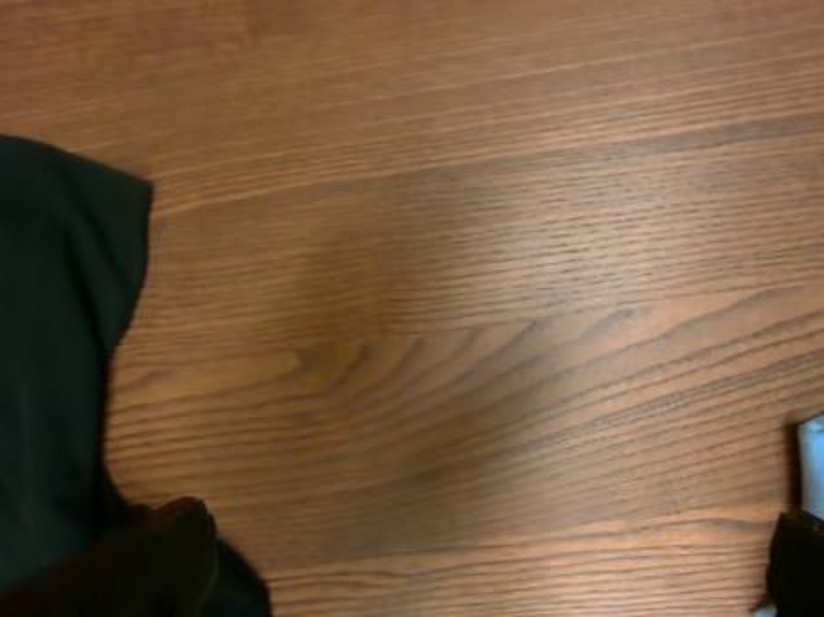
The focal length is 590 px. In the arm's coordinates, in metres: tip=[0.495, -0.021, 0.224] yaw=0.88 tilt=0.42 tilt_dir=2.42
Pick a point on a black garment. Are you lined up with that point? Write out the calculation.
Black garment: pixel (31, 214)
Spot straight below the gripper: (487, 371)
Offset right in the picture ~ -0.244 m
Offset up in the picture ~ 0.084 m
Picture right, in the arm's axes = (cos(yaw), sin(yaw)) = (cos(0.88), sin(0.88)) = (0.637, 0.771)
Picture up, in the arm's axes = (-sin(yaw), cos(yaw)) = (-0.771, 0.637)
Move = offset right * picture right + offset up * picture up = -0.244 * (0.637, 0.771) + 0.084 * (-0.771, 0.637) = (-0.220, -0.135) m
Target = tip + move = (0.495, -0.021) + (-0.220, -0.135) = (0.275, -0.156) m
Length of the move = sqrt((-0.220)**2 + (-0.135)**2) = 0.258 m
Lined up (within 0.02 m)? 0.258 >= 0.02, so no
